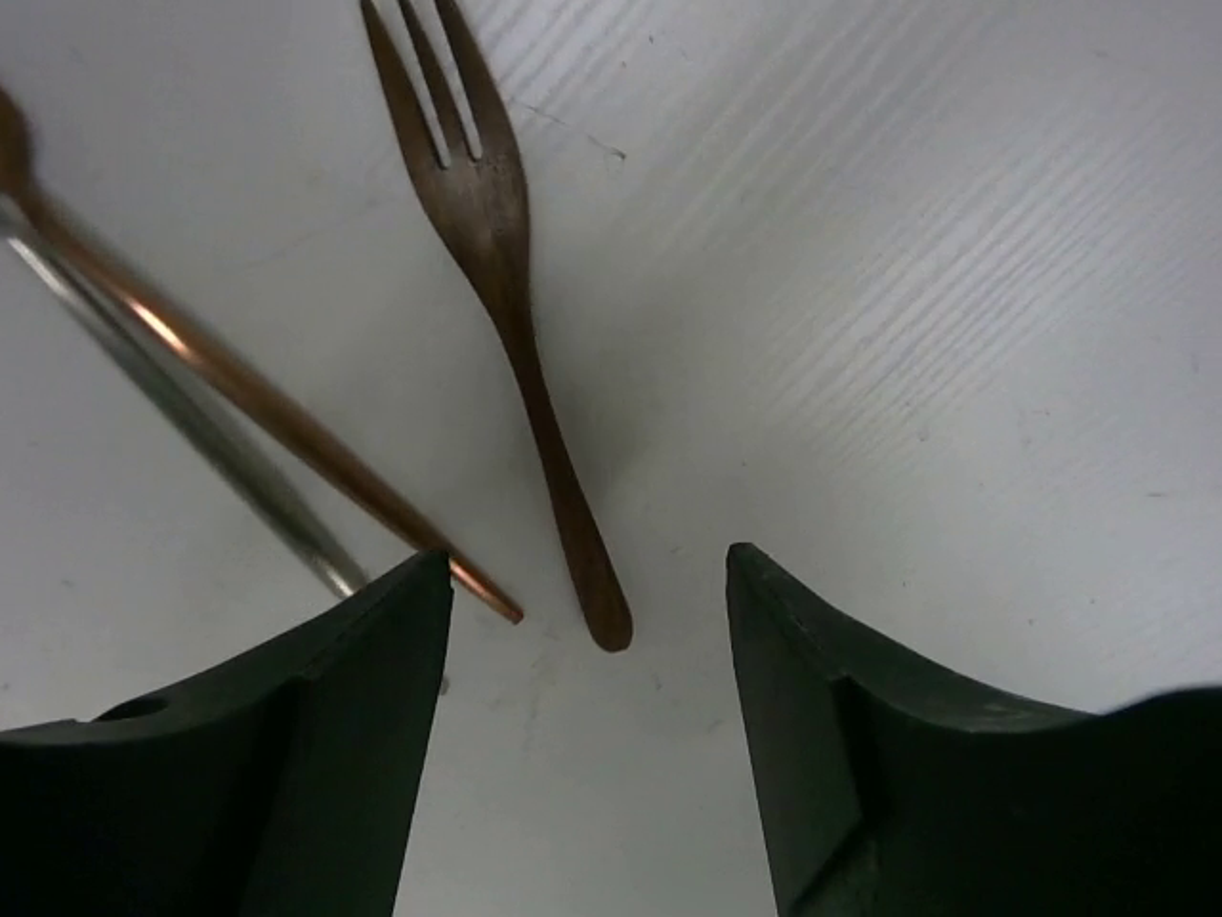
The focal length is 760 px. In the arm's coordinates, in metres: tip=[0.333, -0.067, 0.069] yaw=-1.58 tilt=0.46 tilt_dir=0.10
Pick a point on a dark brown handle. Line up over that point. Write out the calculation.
Dark brown handle: at (604, 606)
Where the gripper would land: (603, 472)
Gap right in the image ≈ -0.001 m
Gap up in the image ≈ -0.040 m
Image right, in the arm's axes = (cos(yaw), sin(yaw)) = (cos(-1.58), sin(-1.58)) = (-0.009, -1.000)
Image up, in the arm's axes = (-sin(yaw), cos(yaw)) = (1.000, -0.009)
Move = gap right × image right + gap up × image up = -0.001 × (-0.009, -1.000) + (-0.040) × (1.000, -0.009) = (-0.040, 0.001) m
New position = tip + move = (0.333, -0.067) + (-0.040, 0.001) = (0.293, -0.066) m
Length of the move = √((-0.040)² + 0.001²) = 0.040 m
Lined up to begin with (within 0.02 m)? 0.040 ≥ 0.02, so no
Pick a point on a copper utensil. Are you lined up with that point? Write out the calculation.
Copper utensil: at (472, 195)
Where the gripper would land: (603, 472)
Gap right in the image ≈ -0.026 m
Gap up in the image ≈ 0.066 m
Image right, in the arm's axes = (cos(yaw), sin(yaw)) = (cos(-1.58), sin(-1.58)) = (-0.009, -1.000)
Image up, in the arm's axes = (-sin(yaw), cos(yaw)) = (1.000, -0.009)
Move = gap right × image right + gap up × image up = -0.026 × (-0.009, -1.000) + 0.066 × (1.000, -0.009) = (0.066, 0.025) m
New position = tip + move = (0.333, -0.067) + (0.066, 0.025) = (0.399, -0.042) m
Length of the move = √(0.066² + 0.025²) = 0.071 m
Lined up (within 0.02 m)? 0.071 ≥ 0.02, so no
